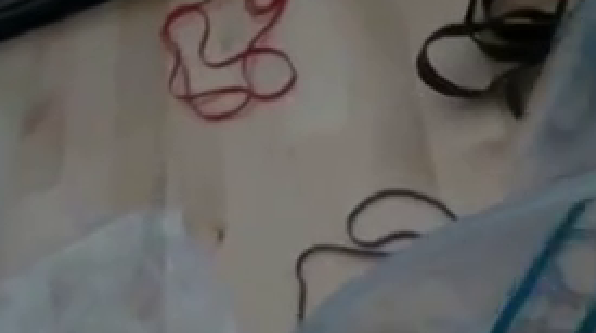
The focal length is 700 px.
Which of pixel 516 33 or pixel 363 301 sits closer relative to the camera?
pixel 363 301

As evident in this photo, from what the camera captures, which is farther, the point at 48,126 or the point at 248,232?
the point at 48,126

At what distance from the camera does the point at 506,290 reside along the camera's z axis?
346 millimetres

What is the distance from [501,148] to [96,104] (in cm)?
30.0

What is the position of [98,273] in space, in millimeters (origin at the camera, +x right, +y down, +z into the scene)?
(-126, 69, 451)

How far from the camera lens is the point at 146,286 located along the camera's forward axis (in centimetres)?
43.2

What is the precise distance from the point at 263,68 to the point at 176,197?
0.351 ft

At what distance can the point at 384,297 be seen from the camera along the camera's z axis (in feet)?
1.213

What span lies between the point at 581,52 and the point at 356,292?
0.184 metres

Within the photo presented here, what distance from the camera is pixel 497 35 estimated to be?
1.372 ft

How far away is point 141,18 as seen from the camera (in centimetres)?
56.7

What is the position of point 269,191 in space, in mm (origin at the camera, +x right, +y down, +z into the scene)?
(-17, 16, 435)

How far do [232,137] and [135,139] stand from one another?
0.252 ft

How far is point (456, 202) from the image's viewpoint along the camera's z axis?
0.384 meters

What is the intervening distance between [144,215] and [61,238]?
63mm

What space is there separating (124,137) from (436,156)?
0.226 m

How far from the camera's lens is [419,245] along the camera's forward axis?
378 millimetres

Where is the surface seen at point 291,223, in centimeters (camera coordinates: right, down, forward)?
(-0.3, 3.4, 41.6)

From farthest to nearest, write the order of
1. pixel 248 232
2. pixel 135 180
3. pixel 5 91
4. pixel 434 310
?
pixel 5 91
pixel 135 180
pixel 248 232
pixel 434 310

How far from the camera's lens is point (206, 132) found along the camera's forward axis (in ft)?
1.575

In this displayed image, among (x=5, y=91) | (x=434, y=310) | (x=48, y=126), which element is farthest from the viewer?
(x=5, y=91)

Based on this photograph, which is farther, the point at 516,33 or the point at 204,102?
the point at 204,102

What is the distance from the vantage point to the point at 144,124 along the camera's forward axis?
506 mm
